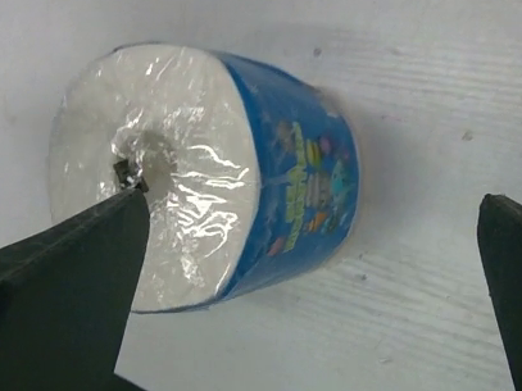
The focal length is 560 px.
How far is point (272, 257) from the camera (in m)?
0.219
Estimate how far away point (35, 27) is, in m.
0.413
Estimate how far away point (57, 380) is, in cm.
9.7
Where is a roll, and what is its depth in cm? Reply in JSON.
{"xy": [193, 121], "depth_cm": 21.1}
